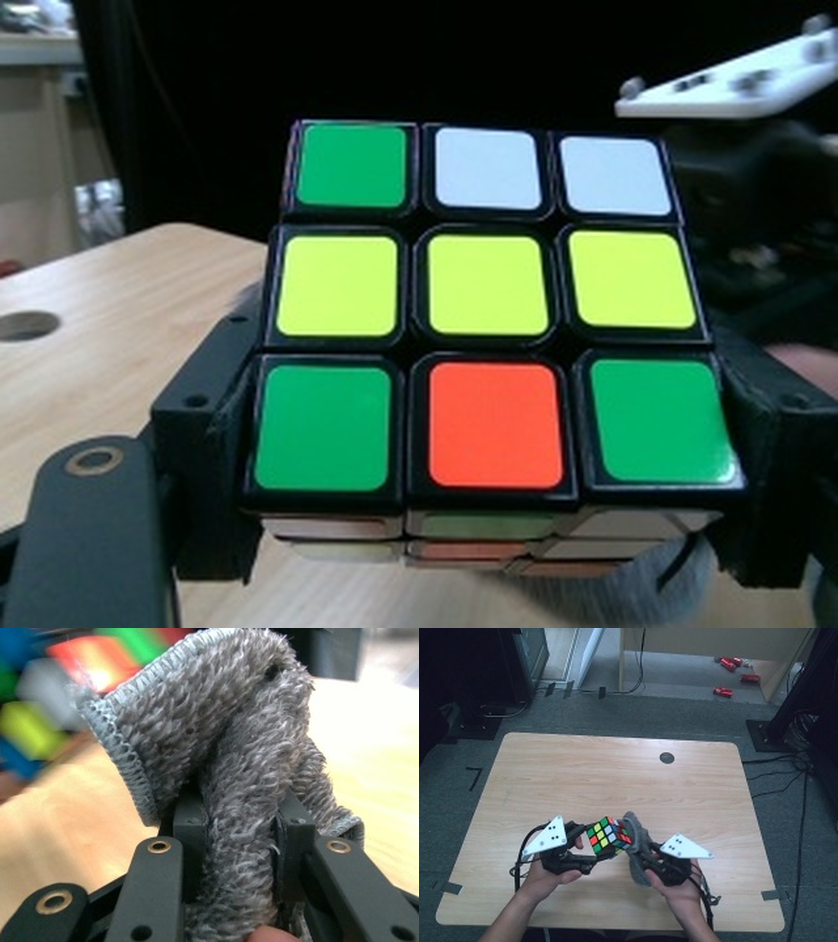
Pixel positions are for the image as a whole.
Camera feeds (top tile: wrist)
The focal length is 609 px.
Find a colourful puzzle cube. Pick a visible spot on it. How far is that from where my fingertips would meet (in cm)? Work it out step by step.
Where the fingertips would meet: pixel (455, 346), depth ≈ 11.2 cm
Colourful puzzle cube: pixel (487, 316), depth ≈ 8.5 cm
Forward = object depth − fingertip depth = 8.5 − 11.2 = -2.7 cm
Right of the fingertips ≈ 0.2 cm
Down from the fingertips ≈ -0.5 cm
Straight-line distance = √(forward² + right² + down²) = √((-2.7)² + 0.2² + (-0.5)²) = 2.8 cm
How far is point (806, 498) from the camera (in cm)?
7.2
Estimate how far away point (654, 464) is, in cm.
7.6
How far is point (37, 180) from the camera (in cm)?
171.3
